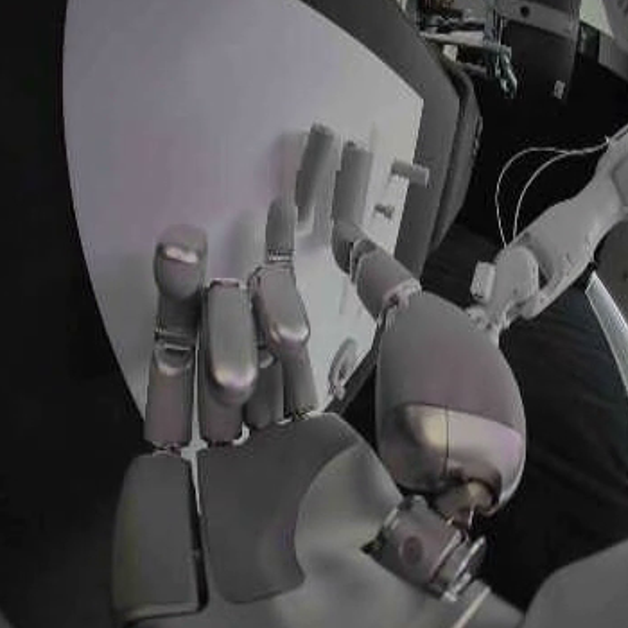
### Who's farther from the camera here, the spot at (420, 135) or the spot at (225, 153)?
spot at (420, 135)

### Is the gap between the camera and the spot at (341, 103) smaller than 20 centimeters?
yes

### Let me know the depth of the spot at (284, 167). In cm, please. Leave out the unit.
13.2

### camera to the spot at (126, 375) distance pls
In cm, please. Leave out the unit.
10.3

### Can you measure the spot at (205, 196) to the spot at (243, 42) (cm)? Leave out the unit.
6.3

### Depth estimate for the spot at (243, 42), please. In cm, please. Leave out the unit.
8.0

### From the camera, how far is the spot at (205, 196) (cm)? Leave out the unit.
10.3

